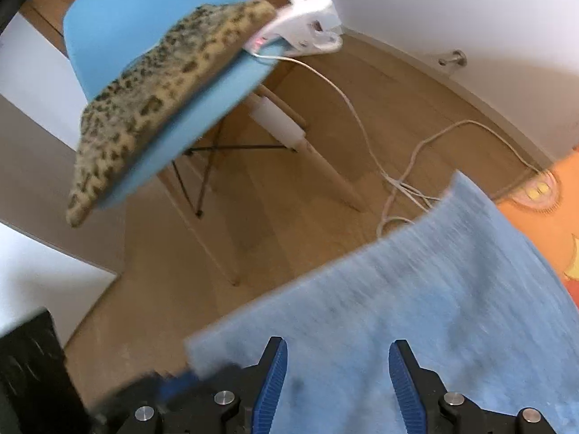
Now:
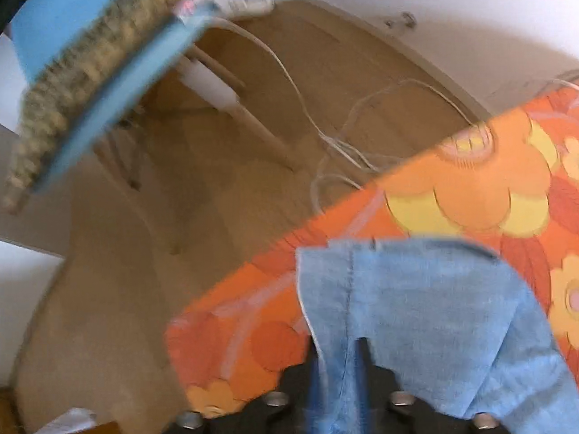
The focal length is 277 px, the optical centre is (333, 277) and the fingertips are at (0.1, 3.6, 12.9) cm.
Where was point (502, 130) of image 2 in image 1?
[564, 176]
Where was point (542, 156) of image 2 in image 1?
out of view
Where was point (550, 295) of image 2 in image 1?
out of view
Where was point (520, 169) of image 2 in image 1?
out of view
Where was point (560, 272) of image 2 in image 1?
out of view
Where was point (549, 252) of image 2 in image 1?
out of view
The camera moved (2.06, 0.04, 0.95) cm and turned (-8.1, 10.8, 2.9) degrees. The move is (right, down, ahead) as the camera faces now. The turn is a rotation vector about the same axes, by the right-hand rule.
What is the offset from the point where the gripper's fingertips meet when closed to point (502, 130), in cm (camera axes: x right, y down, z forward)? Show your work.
Same point in image 1: (564, 176)
Lens distortion: too large to triangulate
Estimated depth ≈ 15.9 cm
Right of the camera ≈ 12.8 cm
Down from the camera ≈ -11.2 cm
From the fingertips = (right, down, depth) - fingertips = (12.8, -11.2, 15.9) - (0.1, 3.6, 12.9) = (12.7, -14.8, 3.0) cm
Between the fingers? no
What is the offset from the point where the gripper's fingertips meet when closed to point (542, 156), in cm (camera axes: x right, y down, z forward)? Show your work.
Same point in image 1: out of view, so can't triangulate
Estimated depth ≈ 15.0 cm
Right of the camera ≈ 15.8 cm
Down from the camera ≈ -9.2 cm
From the fingertips = (right, down, depth) - fingertips = (15.8, -9.2, 15.0) - (0.1, 3.6, 12.9) = (15.7, -12.8, 2.1) cm
Between the fingers? no
